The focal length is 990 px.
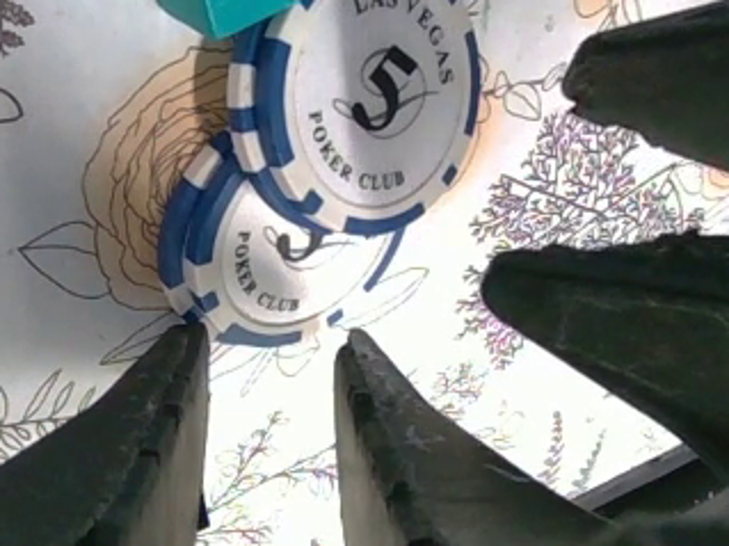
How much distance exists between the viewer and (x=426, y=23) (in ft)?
0.450

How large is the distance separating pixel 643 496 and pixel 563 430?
7.1 cm

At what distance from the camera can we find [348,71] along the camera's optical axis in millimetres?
129

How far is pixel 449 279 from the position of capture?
186 millimetres

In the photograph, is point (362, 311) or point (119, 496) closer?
point (119, 496)

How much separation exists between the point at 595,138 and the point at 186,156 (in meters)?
0.093

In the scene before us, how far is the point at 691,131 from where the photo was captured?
0.144 metres

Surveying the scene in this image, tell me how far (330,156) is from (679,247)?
4.6 cm

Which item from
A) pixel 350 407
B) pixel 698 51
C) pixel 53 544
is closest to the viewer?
pixel 53 544

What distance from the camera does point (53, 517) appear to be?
0.076m

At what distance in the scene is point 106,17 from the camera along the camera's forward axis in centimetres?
11.5

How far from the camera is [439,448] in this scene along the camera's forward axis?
97mm

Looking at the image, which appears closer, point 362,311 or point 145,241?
point 145,241

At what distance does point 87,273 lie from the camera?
0.132 metres

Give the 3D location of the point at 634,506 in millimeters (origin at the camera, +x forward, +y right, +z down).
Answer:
(301, 79, 68)

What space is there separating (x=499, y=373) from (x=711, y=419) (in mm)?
94

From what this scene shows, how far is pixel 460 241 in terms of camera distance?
183 millimetres

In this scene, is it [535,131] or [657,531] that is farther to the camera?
[535,131]

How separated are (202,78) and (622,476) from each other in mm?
201

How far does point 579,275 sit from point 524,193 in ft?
0.249

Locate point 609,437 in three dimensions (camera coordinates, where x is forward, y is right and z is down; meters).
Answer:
(0.266, 0.063, 0.043)

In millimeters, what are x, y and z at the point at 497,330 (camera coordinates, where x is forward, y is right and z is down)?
(206, 27, 11)

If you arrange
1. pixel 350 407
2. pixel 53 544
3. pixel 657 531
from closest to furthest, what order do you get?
pixel 657 531, pixel 53 544, pixel 350 407
